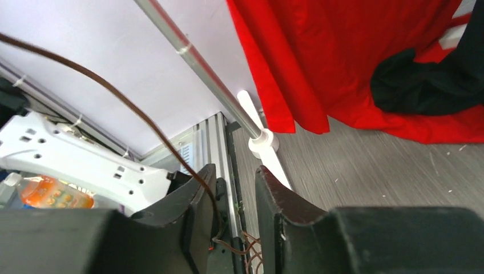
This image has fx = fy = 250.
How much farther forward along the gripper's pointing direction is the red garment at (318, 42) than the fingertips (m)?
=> 0.193 m forward.
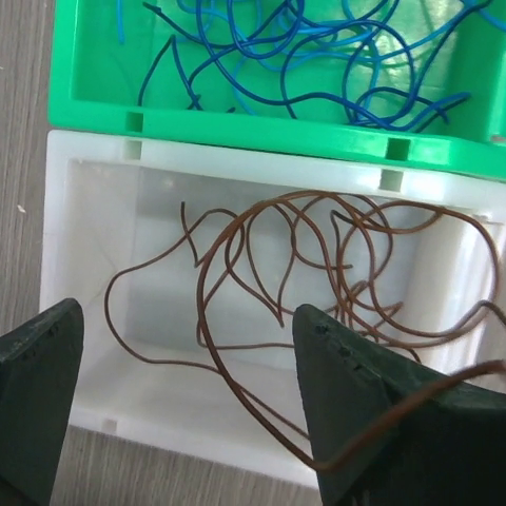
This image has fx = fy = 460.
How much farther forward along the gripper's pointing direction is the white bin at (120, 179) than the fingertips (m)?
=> 0.082 m forward.
